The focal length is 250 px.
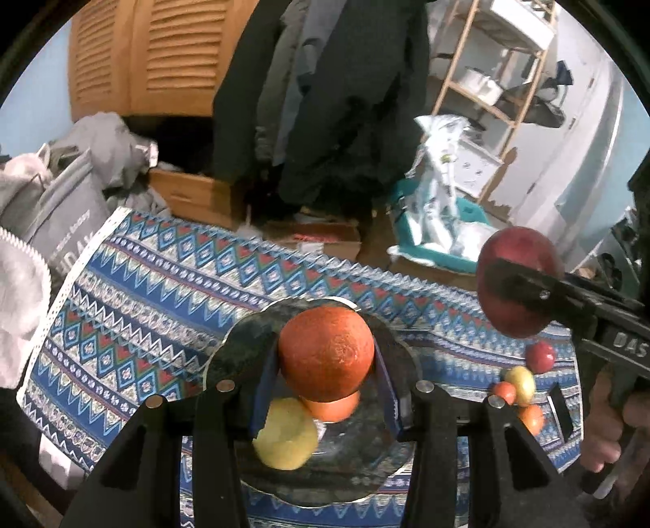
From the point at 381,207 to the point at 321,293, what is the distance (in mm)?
399

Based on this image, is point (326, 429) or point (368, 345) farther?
point (326, 429)

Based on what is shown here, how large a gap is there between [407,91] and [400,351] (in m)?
0.546

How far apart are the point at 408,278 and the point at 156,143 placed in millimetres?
900

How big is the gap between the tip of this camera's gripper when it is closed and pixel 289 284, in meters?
0.226

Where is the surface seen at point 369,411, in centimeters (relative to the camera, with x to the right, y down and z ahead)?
(5.8, 17.2, 27.4)

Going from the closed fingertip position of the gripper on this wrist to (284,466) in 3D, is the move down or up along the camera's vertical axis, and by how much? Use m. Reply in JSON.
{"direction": "down", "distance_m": 0.153}

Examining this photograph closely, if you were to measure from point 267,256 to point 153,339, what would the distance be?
0.202 metres

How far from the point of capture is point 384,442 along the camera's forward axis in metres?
0.249

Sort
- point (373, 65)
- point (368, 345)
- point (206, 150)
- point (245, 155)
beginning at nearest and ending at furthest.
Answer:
point (368, 345), point (373, 65), point (245, 155), point (206, 150)

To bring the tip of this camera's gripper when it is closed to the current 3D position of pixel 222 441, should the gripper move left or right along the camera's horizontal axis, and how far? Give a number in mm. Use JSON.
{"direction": "left", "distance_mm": 25}

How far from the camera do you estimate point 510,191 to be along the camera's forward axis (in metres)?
1.430

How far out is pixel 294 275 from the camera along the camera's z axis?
355 mm

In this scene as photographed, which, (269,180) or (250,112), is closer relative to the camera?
(250,112)

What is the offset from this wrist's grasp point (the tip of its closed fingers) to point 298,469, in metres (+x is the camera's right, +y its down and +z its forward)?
(-0.028, 0.185, 0.086)

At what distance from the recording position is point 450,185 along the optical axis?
49.1 centimetres

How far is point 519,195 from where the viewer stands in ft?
4.693

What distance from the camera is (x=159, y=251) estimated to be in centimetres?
31.1

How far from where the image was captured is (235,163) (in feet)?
1.669

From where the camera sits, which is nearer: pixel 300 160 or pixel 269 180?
pixel 300 160

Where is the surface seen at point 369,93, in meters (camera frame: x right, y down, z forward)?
(0.087, -0.338, 0.372)

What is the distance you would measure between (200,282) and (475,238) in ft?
2.114

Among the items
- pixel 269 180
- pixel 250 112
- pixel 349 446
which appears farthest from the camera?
pixel 269 180

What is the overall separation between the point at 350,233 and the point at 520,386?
63.2 centimetres

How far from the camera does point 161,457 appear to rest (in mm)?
42

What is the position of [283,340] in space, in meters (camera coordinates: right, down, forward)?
(-0.017, 0.028, 0.102)

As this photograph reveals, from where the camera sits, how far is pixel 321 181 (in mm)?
527
